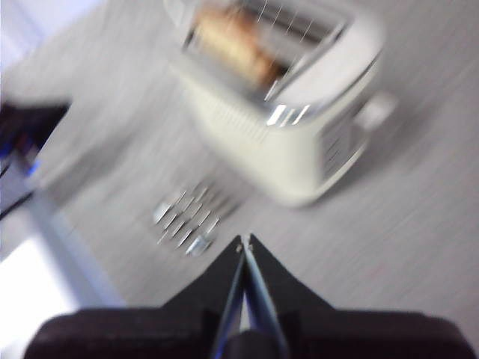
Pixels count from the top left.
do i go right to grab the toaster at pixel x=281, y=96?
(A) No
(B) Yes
(B)

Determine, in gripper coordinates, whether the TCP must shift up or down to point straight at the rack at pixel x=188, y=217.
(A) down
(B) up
(A)

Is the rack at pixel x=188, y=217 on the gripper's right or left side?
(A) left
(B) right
(A)

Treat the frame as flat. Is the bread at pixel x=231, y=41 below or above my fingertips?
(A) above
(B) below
(A)

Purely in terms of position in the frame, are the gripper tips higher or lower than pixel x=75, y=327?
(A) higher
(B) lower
(A)

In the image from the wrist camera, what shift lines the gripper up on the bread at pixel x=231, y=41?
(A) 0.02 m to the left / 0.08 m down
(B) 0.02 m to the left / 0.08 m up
(B)

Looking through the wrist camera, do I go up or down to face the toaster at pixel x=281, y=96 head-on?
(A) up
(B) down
(A)

